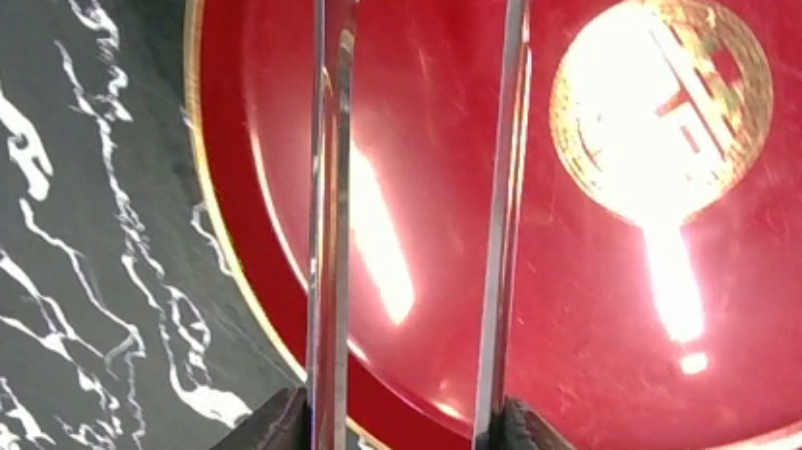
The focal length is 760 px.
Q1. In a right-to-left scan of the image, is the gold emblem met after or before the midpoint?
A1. Before.

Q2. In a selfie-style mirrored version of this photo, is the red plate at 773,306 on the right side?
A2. No.

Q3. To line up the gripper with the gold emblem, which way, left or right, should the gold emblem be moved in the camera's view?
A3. Left.

